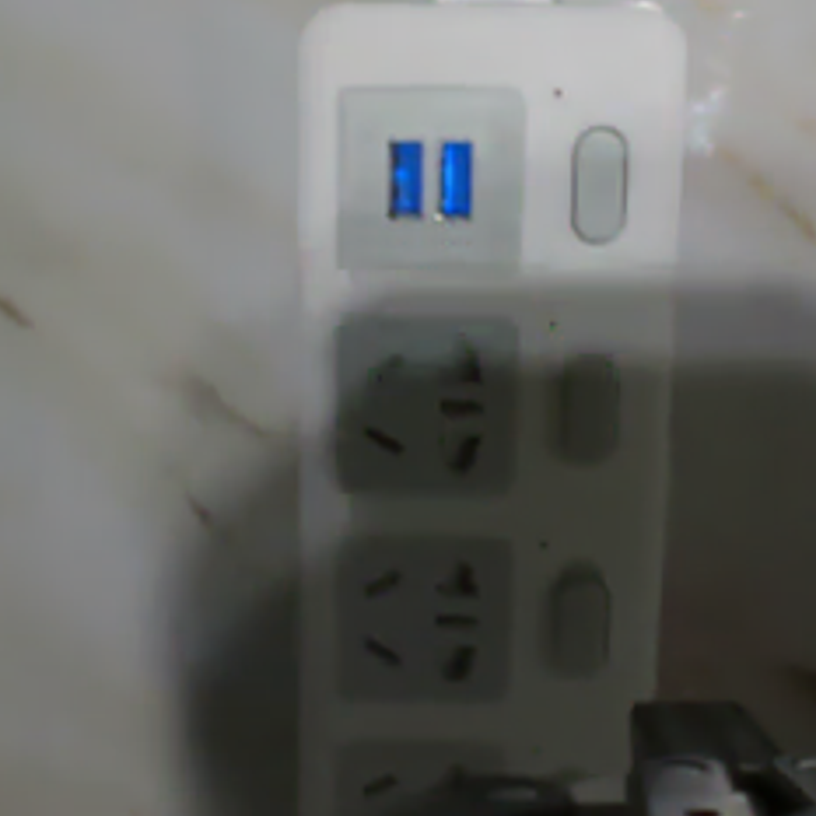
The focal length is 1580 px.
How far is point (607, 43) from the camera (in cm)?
28.0
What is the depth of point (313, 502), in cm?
30.6
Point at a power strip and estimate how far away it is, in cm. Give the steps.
Pixel: (492, 99)
Edges: (302, 393), (667, 393)
Size in pixels = 667 - 302 = 365 px
Actual size ≈ 6.8 cm
Depth = focal length × actual size / size in pixels = 1580 × 6.8 / 365 = 29.4 cm
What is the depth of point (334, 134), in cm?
28.7
